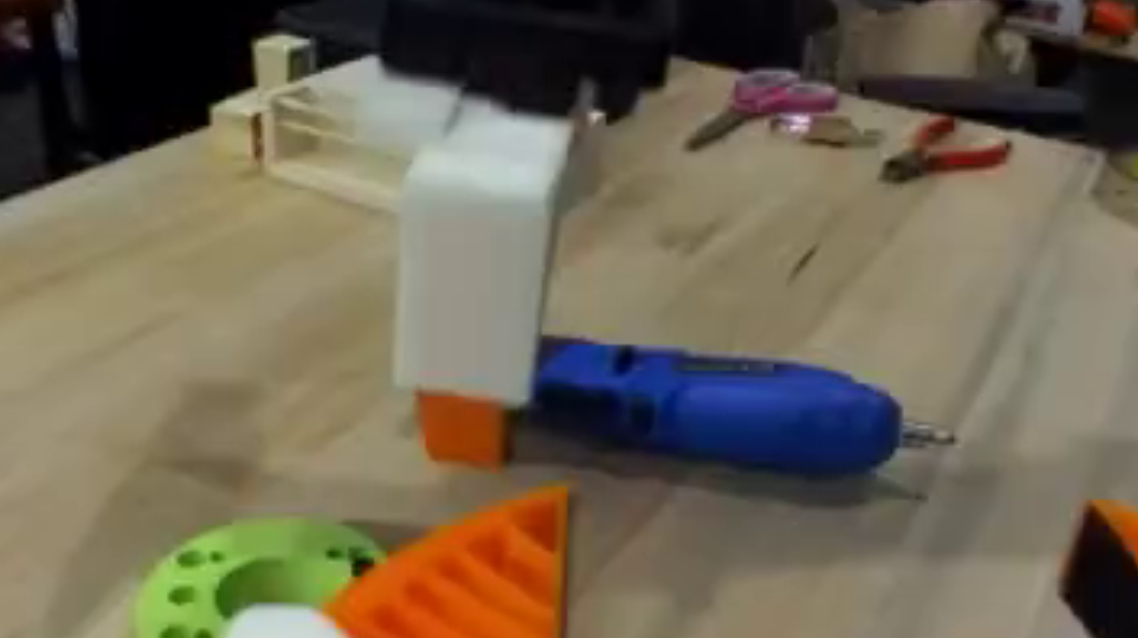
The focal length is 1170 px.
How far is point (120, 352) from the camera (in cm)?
55.4
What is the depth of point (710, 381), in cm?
48.2
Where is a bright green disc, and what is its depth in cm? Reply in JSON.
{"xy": [259, 562], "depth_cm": 40.5}
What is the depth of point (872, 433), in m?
0.47
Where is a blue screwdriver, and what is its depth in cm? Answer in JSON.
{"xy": [752, 414], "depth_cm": 47.7}
